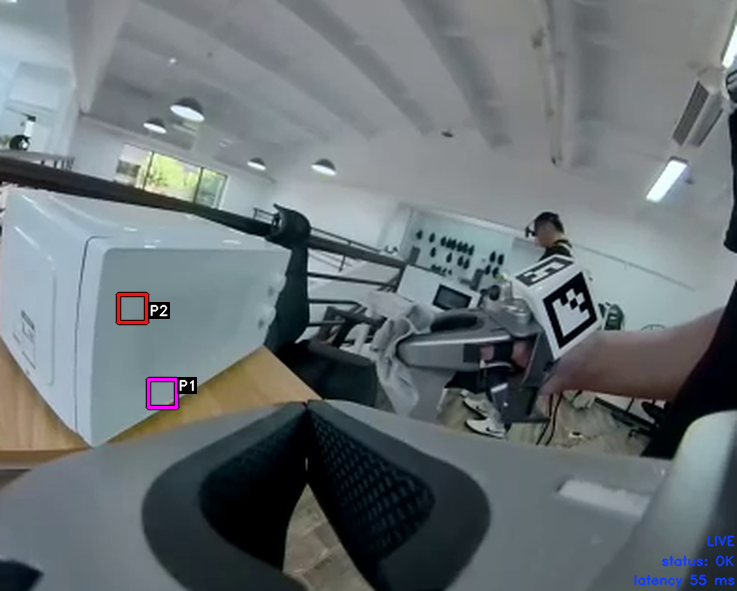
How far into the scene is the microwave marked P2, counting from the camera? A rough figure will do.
Somewhere near 0.2 m.

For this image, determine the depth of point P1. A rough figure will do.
Approximately 0.3 m.

